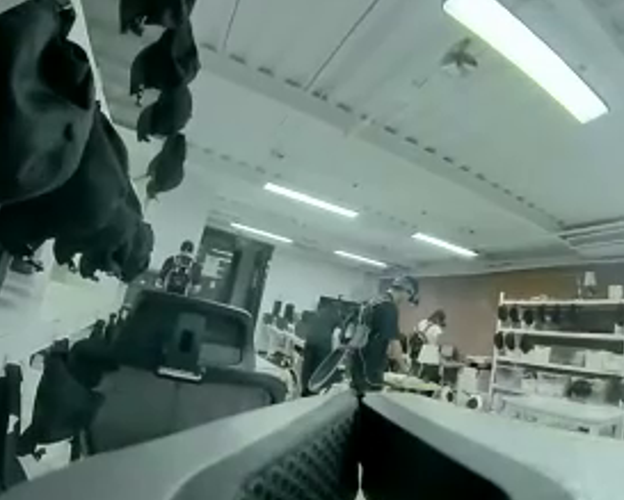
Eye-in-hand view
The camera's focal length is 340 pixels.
what's the real distance point column 613, row 288 to point column 353, row 58
(in feet)
Answer:
13.1
Find the depth of point column 222, row 208. (in feet)
Answer:
15.9
Would you say point column 353, row 58 or point column 568, row 295 is farther from the camera?
Answer:
point column 568, row 295
What distance separates point column 220, row 69 from the camera (feet)?
Answer:
7.9
Is point column 613, row 288 out past 26 ft from the camera? Reply YES or NO.
Answer:
NO
Depth of point column 597, row 428 from the viewer (feet)?
Answer:
5.3
what is distance of point column 540, row 131 to the camera
(in feet)
Answer:
7.6
distance point column 568, row 295 and point column 220, row 69
(in feet)
Answer:
15.6
